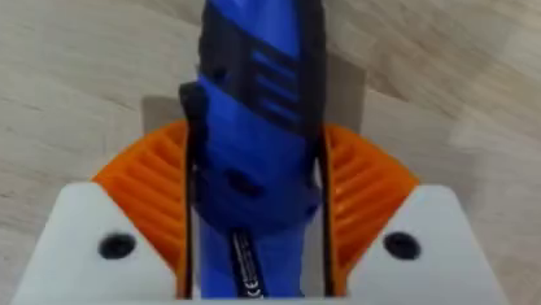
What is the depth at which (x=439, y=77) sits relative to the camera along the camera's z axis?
20.1 cm

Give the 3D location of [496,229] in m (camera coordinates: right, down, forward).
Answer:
(0.112, 0.038, 0.244)

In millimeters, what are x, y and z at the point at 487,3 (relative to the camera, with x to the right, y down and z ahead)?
(84, -58, 185)

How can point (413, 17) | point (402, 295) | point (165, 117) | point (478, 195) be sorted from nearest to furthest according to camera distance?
1. point (402, 295)
2. point (413, 17)
3. point (165, 117)
4. point (478, 195)

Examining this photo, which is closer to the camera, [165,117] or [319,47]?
[319,47]

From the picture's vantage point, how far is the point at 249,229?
179 millimetres

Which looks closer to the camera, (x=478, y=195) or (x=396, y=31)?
(x=396, y=31)

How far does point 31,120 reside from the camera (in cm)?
20.7

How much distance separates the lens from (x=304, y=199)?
0.599ft

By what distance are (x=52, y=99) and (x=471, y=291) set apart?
0.176 metres

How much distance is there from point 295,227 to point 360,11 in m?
0.088

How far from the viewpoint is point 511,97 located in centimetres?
20.7

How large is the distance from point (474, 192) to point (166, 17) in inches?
6.42

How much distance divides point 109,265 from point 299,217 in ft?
0.289

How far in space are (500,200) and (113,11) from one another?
0.645 feet

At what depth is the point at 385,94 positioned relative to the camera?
0.670ft

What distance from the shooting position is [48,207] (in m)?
0.232

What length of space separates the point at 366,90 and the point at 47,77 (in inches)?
5.36

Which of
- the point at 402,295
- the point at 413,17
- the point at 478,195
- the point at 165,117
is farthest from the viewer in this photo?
the point at 478,195

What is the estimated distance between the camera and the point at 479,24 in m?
0.189

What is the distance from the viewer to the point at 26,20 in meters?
0.184

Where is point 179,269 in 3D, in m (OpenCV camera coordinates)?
(-0.022, 0.028, 0.114)

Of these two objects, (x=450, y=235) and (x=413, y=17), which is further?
(x=413, y=17)
